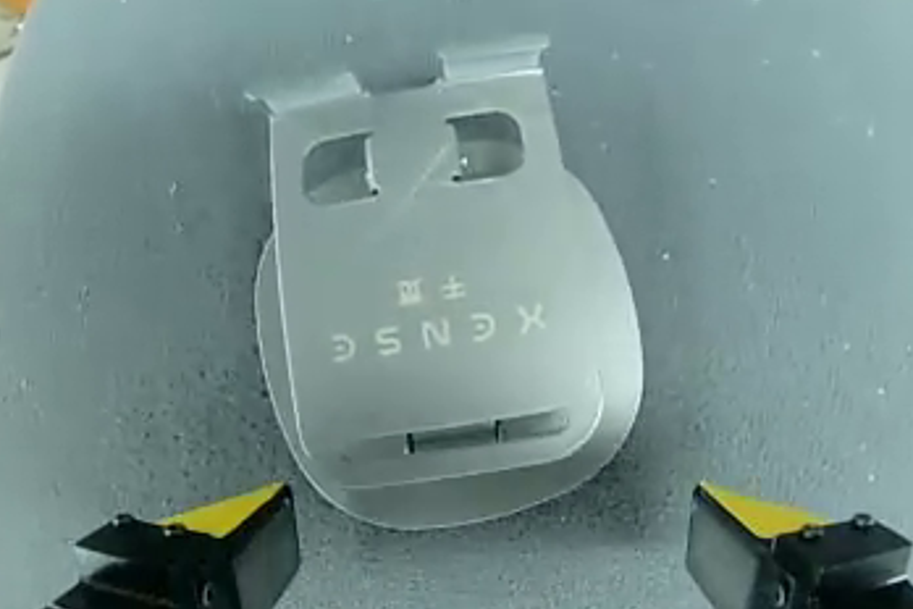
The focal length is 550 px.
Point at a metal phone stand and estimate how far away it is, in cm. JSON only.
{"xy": [444, 326], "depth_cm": 10.2}
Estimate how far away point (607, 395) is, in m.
0.122
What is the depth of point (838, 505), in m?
0.122
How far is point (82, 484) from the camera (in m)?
0.119
